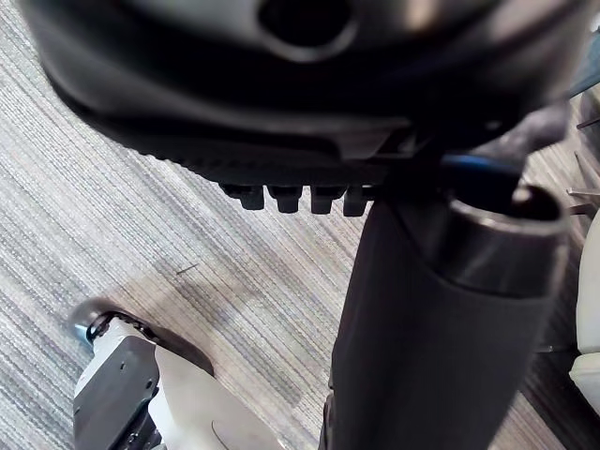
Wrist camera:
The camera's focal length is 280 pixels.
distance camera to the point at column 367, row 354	6 centimetres
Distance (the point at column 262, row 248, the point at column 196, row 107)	44 centimetres
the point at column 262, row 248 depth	49 centimetres
